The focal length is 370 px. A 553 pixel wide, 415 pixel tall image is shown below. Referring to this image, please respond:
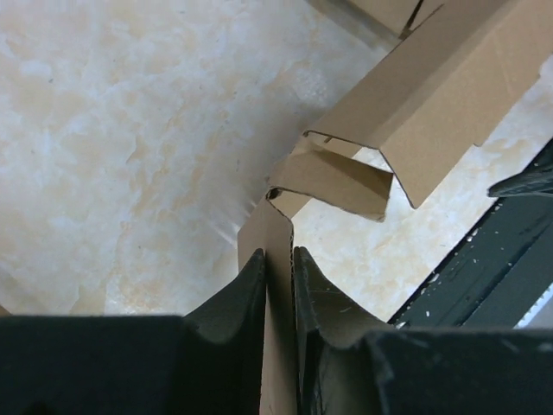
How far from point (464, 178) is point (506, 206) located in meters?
0.060

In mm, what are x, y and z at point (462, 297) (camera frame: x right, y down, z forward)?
(206, 100, 407)

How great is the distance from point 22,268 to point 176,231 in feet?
0.459

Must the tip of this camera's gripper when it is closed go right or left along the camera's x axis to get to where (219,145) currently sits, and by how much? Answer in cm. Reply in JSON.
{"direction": "left", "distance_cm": 5.5}

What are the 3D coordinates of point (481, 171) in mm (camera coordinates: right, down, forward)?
(222, -39, 398)

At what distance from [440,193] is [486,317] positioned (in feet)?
0.498

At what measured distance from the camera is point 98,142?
0.337 m

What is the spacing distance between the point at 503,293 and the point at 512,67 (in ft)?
1.149

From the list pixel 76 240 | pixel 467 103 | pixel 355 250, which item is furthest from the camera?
pixel 355 250

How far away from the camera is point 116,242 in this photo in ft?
1.142

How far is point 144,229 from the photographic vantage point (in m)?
0.351

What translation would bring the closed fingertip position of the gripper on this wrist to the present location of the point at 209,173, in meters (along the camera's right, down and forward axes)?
(-0.065, -0.052, 0.205)

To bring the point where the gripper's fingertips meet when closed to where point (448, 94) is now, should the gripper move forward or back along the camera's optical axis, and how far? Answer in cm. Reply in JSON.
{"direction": "back", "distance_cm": 2.1}

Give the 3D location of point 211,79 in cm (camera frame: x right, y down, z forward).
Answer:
(-6.0, -11.9, 34.6)

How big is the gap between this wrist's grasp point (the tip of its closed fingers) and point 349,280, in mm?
256

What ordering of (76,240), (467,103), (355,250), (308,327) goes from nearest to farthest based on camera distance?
(308,327) → (467,103) → (76,240) → (355,250)

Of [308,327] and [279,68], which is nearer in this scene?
[308,327]

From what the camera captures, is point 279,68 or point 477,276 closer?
point 279,68

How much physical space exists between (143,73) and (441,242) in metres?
0.344

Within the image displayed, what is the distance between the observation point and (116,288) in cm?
35.2

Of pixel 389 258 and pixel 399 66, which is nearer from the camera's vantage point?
pixel 399 66

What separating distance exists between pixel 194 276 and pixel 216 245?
0.121 ft

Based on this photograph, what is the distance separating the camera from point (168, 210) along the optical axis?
13.87 inches

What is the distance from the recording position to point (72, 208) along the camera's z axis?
0.339 m

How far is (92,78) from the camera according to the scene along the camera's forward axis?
0.330 m

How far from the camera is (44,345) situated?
0.107 feet

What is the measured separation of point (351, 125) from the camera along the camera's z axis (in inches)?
5.31
